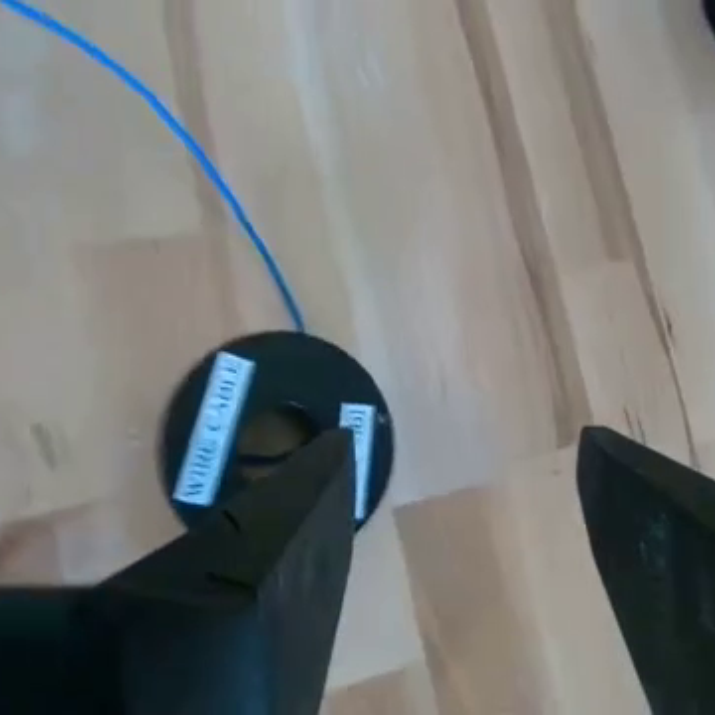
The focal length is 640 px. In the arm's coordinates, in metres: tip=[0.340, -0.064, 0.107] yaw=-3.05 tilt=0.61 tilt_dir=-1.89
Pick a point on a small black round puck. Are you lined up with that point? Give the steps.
Small black round puck: at (283, 429)
Going straight down, the gripper lands at: (354, 467)
Gap right in the image ~ -0.023 m
Gap up in the image ~ 0.012 m
Image right, in the arm's axes = (cos(yaw), sin(yaw)) = (cos(-3.05), sin(-3.05)) = (-0.996, -0.091)
Image up, in the arm's axes = (-sin(yaw), cos(yaw)) = (0.091, -0.996)
Move = gap right * image right + gap up * image up = -0.023 * (-0.996, -0.091) + 0.012 * (0.091, -0.996) = (0.024, -0.010) m
Target = tip + move = (0.340, -0.064) + (0.024, -0.010) = (0.364, -0.074) m
Distance to move = sqrt(0.024**2 + (-0.010)**2) = 0.026 m
Lined up (within 0.02 m)? 0.026 >= 0.02, so no
